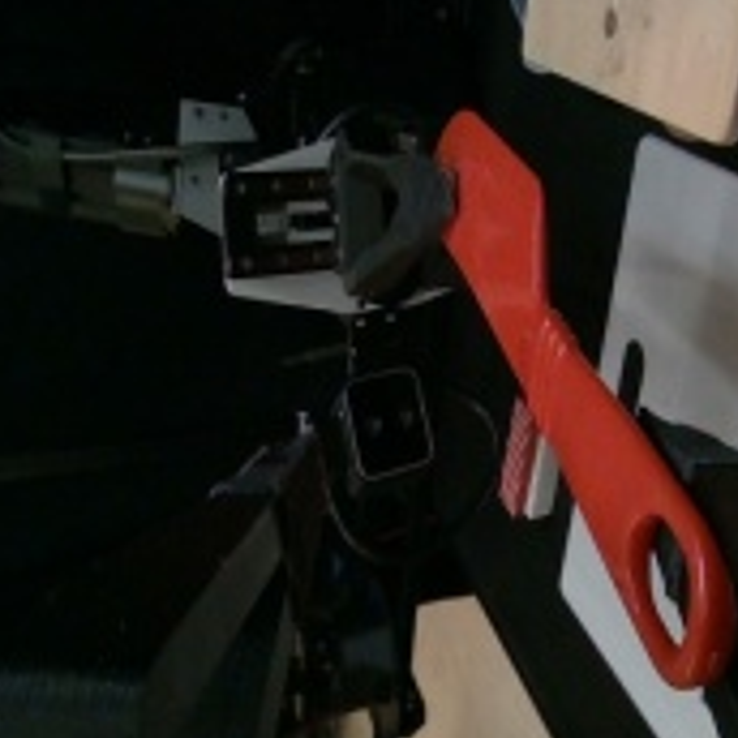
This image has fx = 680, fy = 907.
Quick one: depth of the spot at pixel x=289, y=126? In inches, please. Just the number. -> 25.1
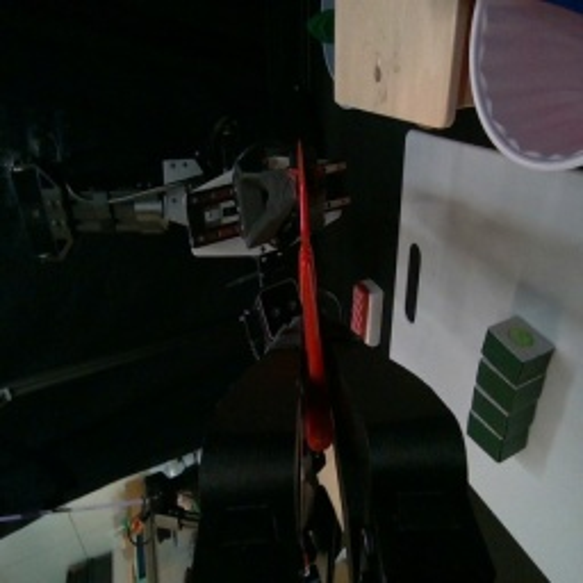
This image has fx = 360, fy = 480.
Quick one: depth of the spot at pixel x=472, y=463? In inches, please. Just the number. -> 15.9
